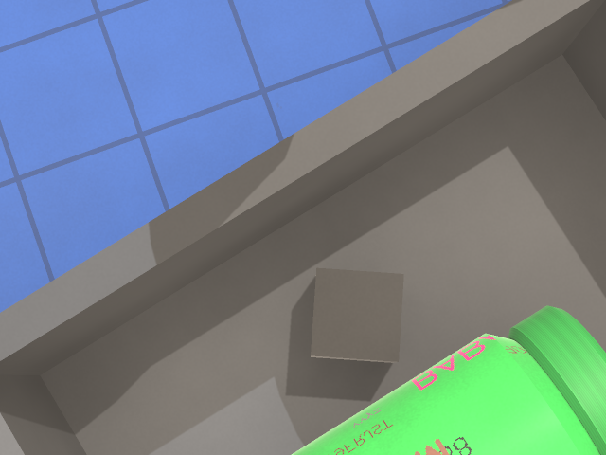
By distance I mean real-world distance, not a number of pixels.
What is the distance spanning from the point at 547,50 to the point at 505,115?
32 millimetres

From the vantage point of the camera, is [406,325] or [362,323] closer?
[362,323]

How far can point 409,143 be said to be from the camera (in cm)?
37.7

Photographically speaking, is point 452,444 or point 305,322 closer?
point 452,444

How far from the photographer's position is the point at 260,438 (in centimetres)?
37.9

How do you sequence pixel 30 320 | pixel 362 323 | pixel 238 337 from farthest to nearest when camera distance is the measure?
pixel 238 337
pixel 362 323
pixel 30 320

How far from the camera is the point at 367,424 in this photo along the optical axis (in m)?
0.335

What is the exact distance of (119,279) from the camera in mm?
312

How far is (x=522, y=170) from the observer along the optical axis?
387 mm

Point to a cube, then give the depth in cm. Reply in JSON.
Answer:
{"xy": [357, 315], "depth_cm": 35.9}

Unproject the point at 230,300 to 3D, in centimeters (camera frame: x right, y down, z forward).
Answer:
(-2.1, 2.1, 38.3)

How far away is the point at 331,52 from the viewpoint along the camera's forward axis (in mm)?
395

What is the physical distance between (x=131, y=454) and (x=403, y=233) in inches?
4.00

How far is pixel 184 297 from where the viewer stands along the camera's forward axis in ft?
1.258

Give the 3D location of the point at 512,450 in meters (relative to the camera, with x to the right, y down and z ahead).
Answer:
(0.051, 0.054, 0.318)

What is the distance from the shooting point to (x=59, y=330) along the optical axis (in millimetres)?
319

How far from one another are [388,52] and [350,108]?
8.3cm

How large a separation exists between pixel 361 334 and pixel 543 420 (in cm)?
6.1
